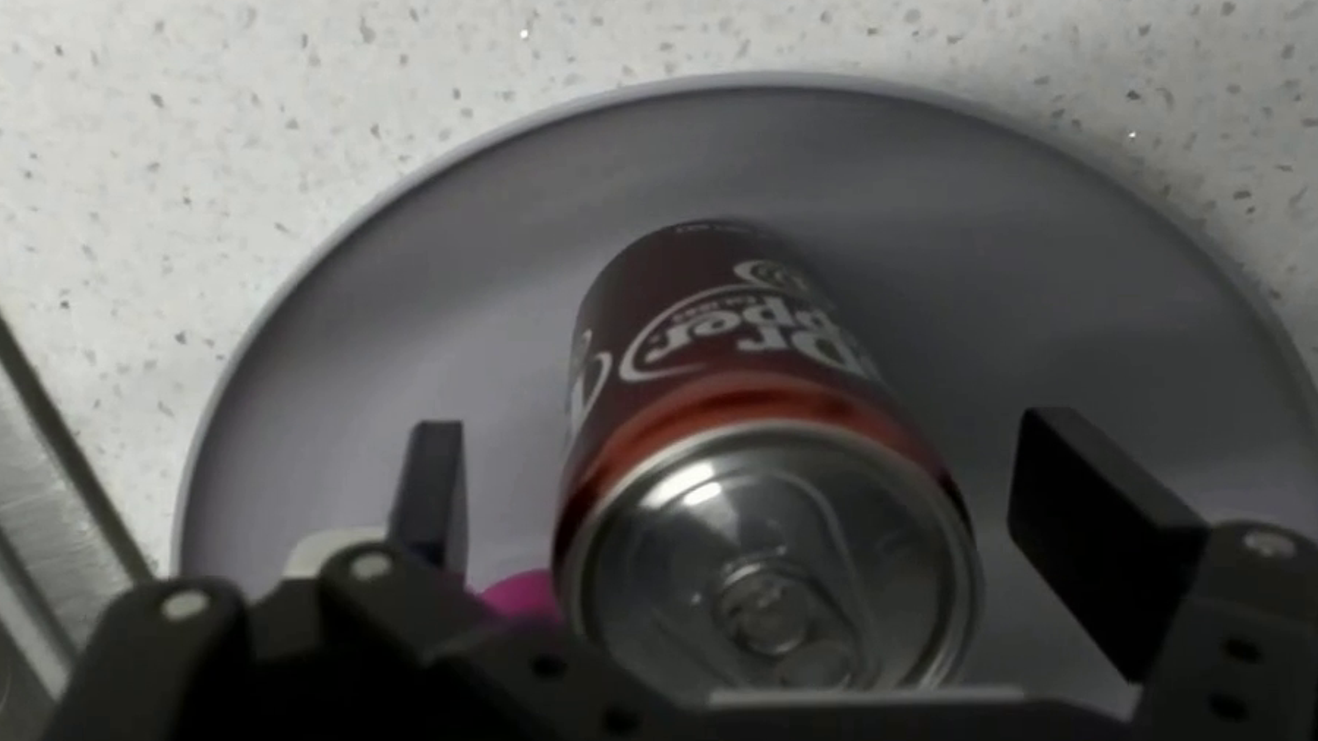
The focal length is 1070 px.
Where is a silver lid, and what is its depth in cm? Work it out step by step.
Location: (769, 570)
Endpoints: (561, 570), (972, 547)
Size in pixels = sqrt((972 - 561)**2 + (570 - 547)**2) = 412 px
Real size ~ 5.2 cm
Depth = focal length * real size / size in pixels = 1070 * 5.2 / 412 = 13.5 cm
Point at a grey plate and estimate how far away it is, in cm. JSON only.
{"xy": [1030, 292], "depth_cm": 22.5}
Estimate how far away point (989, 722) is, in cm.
9.2
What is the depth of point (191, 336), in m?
0.247
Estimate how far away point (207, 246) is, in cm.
23.9
